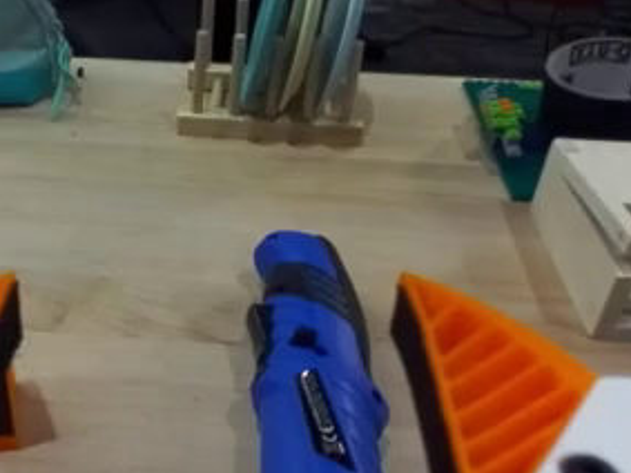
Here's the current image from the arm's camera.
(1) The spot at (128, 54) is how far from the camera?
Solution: Depth: 165.7 centimeters.
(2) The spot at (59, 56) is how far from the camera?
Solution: Depth: 57.3 centimeters.
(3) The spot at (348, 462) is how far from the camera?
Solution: Depth: 30.4 centimeters.
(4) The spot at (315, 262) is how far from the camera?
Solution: Depth: 40.9 centimeters.
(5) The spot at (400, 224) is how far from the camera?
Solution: Depth: 51.2 centimeters.
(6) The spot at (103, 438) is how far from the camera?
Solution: Depth: 35.0 centimeters.
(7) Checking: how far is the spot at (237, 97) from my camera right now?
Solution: About 56.5 centimeters.
